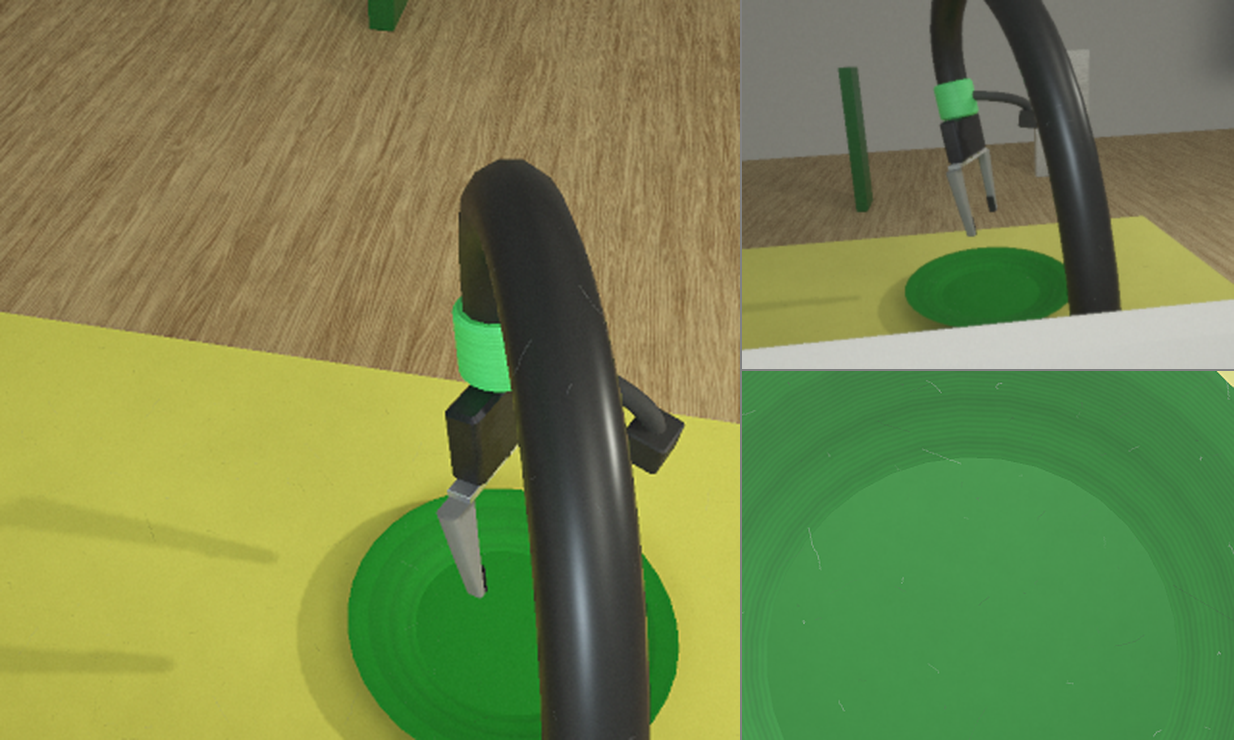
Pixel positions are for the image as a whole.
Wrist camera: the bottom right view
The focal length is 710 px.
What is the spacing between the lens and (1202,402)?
0.800 feet

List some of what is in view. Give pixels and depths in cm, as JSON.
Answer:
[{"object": "plate", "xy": [968, 599], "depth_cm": 26.5}]

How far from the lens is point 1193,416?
0.25 meters

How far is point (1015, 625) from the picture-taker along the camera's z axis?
26.6 centimetres

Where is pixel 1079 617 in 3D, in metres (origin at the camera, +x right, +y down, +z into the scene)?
(0.035, 0.023, 0.267)

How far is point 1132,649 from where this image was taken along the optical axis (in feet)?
0.88

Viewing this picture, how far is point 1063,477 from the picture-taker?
26.1cm

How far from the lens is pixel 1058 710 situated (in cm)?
27.0

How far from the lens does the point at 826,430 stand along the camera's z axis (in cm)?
24.9

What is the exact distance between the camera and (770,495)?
0.25m

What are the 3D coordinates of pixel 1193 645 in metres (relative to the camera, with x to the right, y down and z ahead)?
(0.078, 0.034, 0.267)
